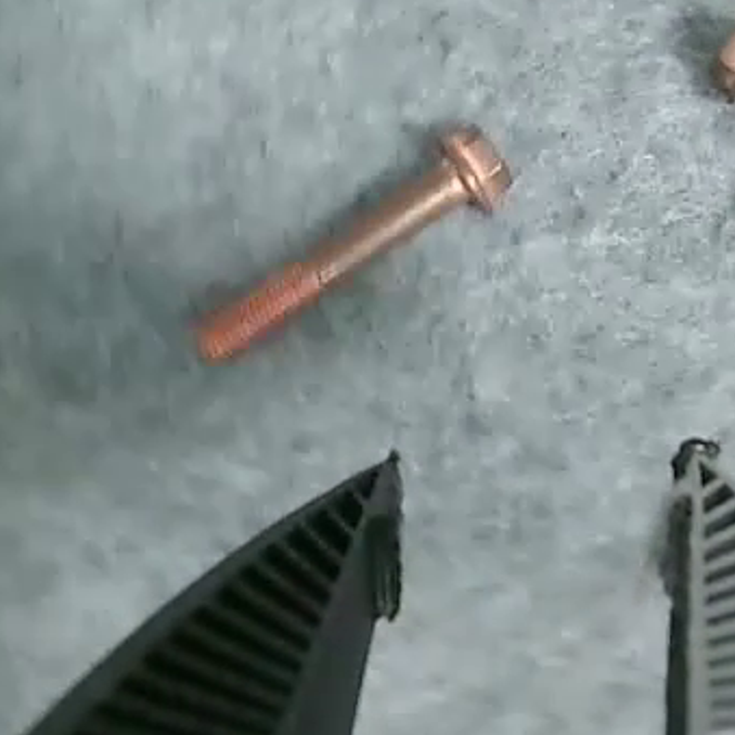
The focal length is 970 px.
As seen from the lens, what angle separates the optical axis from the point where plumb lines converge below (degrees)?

11°

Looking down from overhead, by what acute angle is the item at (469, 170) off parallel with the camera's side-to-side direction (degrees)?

34°

